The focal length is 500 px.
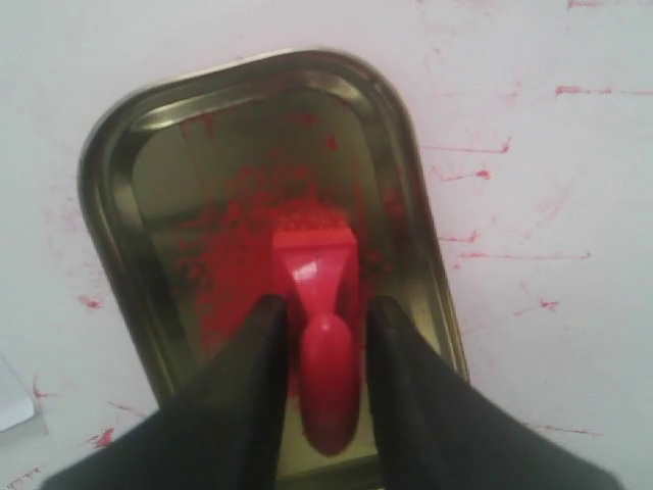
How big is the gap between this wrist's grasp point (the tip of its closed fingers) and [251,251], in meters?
0.03

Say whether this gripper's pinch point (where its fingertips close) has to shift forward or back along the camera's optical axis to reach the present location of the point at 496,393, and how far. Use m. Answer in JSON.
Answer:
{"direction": "forward", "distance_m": 0.028}

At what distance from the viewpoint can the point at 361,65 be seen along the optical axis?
0.12 metres

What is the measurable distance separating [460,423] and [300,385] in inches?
1.75

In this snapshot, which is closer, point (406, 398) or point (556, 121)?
point (406, 398)

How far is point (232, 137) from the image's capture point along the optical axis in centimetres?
12.3

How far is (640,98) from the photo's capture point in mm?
135

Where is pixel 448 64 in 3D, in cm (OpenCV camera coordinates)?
(3.2, -4.0, 13.0)

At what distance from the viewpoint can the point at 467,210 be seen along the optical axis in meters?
0.14

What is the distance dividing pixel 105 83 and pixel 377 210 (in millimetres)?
75

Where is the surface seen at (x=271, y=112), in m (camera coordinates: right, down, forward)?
(-0.013, -0.027, 0.122)

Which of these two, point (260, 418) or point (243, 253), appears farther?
point (243, 253)

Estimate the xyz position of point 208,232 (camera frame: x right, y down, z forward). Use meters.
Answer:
(-0.029, 0.003, 0.126)

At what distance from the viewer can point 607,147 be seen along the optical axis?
0.14 meters

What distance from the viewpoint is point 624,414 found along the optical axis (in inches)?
5.99

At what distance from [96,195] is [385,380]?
8.5cm

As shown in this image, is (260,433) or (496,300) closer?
(260,433)

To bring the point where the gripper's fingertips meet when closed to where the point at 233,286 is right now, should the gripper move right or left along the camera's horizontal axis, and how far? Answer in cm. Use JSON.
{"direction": "left", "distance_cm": 2.3}

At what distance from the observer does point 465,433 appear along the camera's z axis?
6.5cm

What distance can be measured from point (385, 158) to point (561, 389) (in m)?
0.09

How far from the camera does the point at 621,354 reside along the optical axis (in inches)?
5.85

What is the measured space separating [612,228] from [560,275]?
19 millimetres

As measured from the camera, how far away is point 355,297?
0.369 ft

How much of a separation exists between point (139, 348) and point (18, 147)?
0.06m

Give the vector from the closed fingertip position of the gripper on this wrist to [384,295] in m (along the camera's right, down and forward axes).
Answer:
(0.015, -0.014, 0.002)
